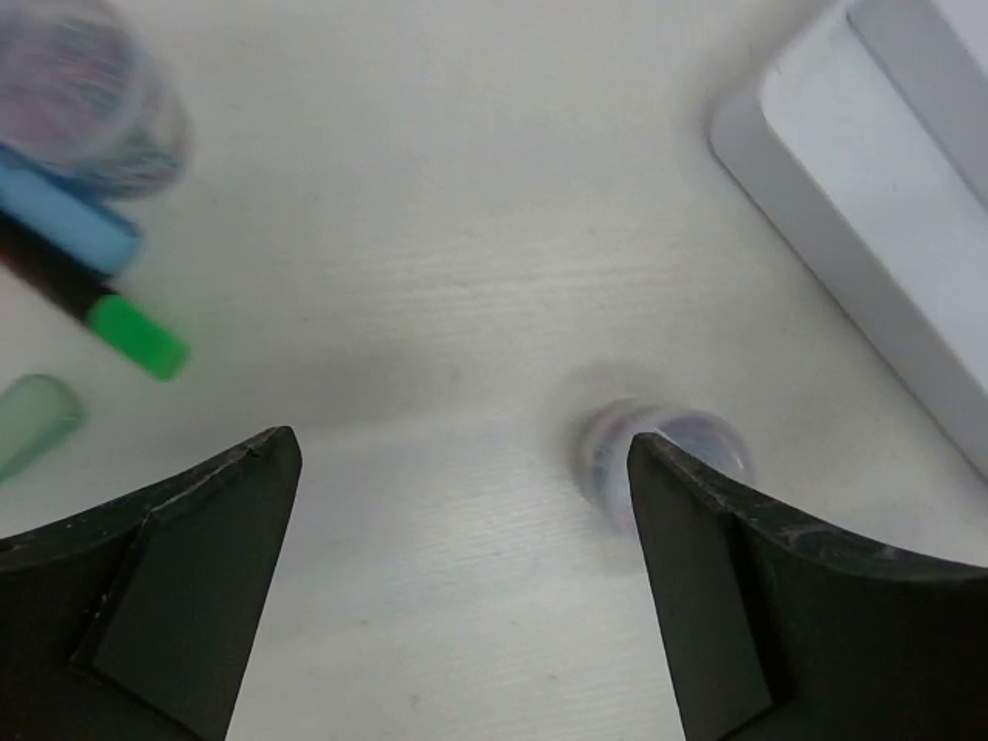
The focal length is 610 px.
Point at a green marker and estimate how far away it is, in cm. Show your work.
Position in the image: (64, 278)
Edge pixels: (72, 315), (99, 279)
Apparent size = √((99 - 72)² + (315 - 279)²) = 45 px
Physical size ≈ 1.8 cm
Distance from the camera = focal length × physical size / apparent size = 610 × 1.8 / 45 = 24.4 cm
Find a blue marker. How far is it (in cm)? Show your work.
Position in the image: (73, 223)
Edge pixels: (45, 238), (74, 194)
Apparent size = √((74 - 45)² + (238 - 194)²) = 53 px
Physical size ≈ 2.0 cm
Distance from the camera = focal length × physical size / apparent size = 610 × 2.0 / 53 = 23.0 cm
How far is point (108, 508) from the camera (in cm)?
9.3
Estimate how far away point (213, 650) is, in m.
0.106
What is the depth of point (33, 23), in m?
0.206
